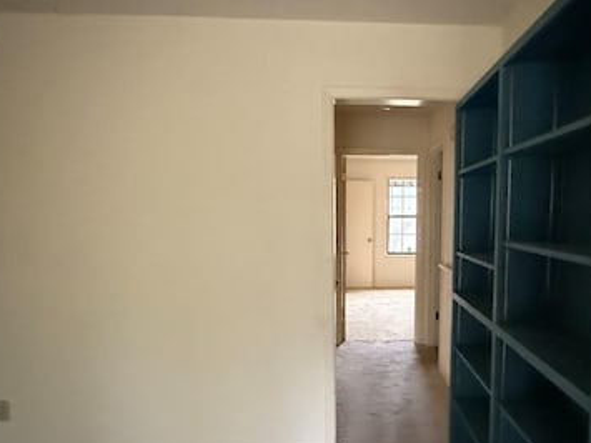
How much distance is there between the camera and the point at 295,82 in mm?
2805

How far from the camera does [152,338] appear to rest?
2906 mm

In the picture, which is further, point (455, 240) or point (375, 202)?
point (375, 202)

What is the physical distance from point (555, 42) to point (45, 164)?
107 inches

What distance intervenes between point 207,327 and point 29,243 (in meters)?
1.12

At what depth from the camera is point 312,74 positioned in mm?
2797

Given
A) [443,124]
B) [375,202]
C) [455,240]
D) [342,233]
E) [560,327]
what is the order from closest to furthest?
[560,327], [455,240], [443,124], [342,233], [375,202]

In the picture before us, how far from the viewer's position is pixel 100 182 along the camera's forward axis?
9.64 ft

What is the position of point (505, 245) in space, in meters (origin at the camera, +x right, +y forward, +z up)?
(0.85, 1.75, -0.10)

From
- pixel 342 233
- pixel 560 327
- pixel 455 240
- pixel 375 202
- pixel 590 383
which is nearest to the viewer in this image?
pixel 590 383

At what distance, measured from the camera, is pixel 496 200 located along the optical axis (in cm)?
186

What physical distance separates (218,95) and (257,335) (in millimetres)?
1424

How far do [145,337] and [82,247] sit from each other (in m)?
0.64

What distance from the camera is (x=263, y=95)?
282cm

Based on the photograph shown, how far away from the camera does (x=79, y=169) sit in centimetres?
295

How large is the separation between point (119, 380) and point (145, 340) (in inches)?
11.2

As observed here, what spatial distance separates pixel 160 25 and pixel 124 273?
144 cm

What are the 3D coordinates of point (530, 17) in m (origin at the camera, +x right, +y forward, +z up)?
(1.14, 2.14, 0.98)

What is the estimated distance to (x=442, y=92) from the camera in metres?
2.73

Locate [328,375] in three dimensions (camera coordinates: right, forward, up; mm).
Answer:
(218, 2789, -949)

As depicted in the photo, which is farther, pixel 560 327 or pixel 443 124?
pixel 443 124

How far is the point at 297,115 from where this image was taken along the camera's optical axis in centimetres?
281

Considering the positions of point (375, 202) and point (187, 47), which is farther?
point (375, 202)
